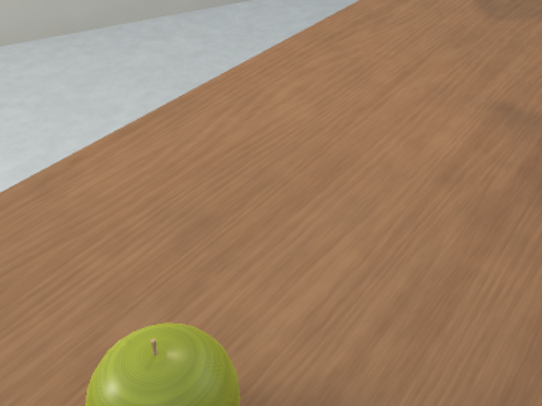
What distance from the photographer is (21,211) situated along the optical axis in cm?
57.1

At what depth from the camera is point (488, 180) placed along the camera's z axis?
1.917 feet

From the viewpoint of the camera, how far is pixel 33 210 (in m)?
0.572

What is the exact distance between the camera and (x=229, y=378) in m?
0.352

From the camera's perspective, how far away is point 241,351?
0.437m

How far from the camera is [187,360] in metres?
0.339
